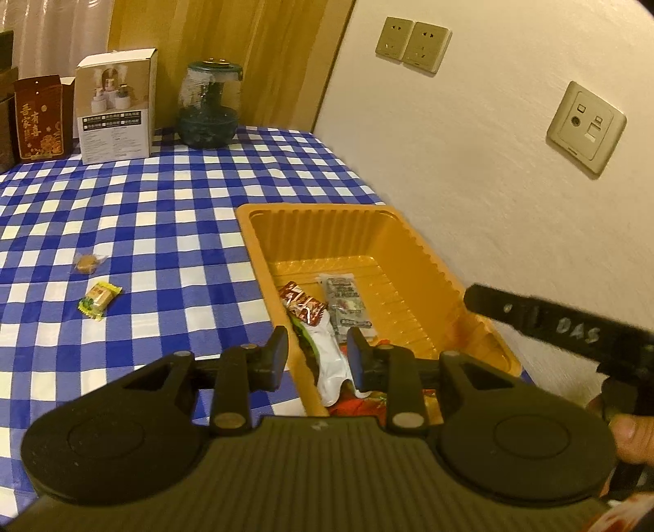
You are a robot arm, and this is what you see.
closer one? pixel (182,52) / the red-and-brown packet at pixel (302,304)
The red-and-brown packet at pixel (302,304)
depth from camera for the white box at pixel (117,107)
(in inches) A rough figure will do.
Approx. 14 in
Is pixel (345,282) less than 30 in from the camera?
Yes
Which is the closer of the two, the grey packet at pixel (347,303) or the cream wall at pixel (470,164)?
The grey packet
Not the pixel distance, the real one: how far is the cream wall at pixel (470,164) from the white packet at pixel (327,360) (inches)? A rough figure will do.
Approx. 13 in
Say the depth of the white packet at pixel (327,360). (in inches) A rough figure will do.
Approx. 9 in
